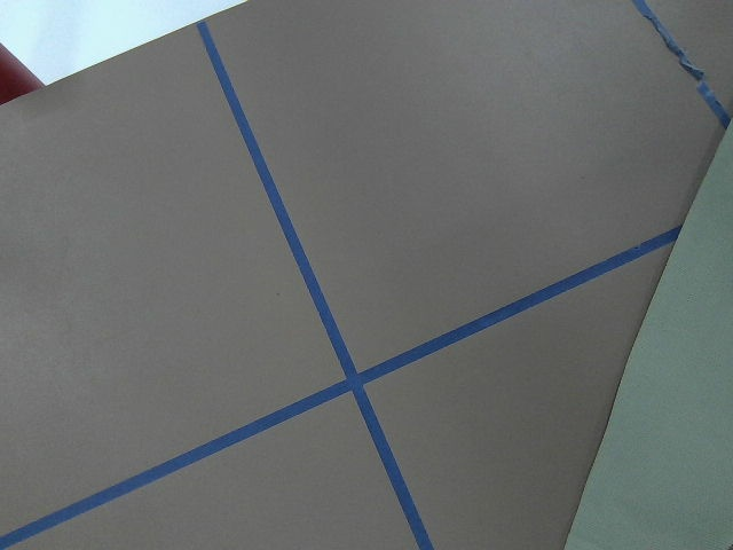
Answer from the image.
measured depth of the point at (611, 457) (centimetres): 41.6
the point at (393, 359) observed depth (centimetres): 44.8
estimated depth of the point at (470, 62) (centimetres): 51.8
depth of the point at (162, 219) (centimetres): 49.6
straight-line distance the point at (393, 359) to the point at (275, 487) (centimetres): 14.0
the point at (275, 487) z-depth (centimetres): 42.8
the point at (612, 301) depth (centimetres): 44.8
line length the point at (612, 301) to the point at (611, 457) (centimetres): 12.6
